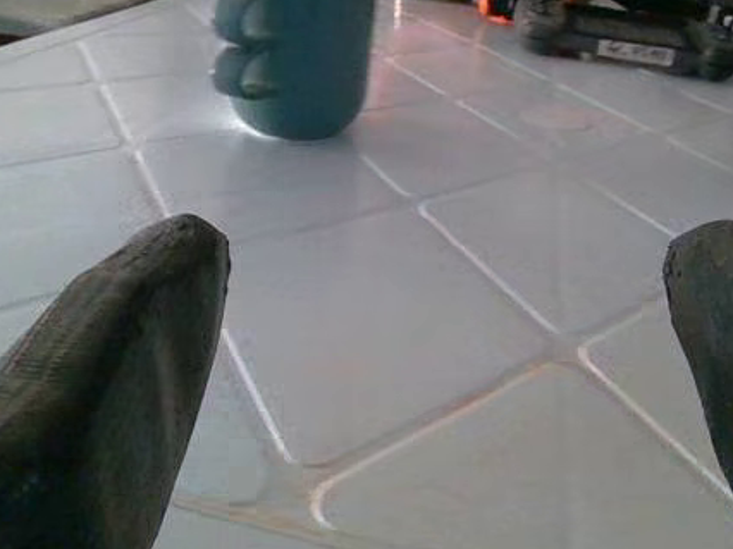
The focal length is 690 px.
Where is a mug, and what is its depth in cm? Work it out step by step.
Location: (296, 2)
Endpoints: (218, 31), (368, 48)
Apparent size = √((368 - 218)² + (48 - 31)²) = 151 px
Physical size ≈ 7.2 cm
Distance from the camera = focal length · physical size / apparent size = 690 · 7.2 / 151 = 32.9 cm
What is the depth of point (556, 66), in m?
0.559
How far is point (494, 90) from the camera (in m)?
0.482
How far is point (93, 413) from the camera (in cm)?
6.1
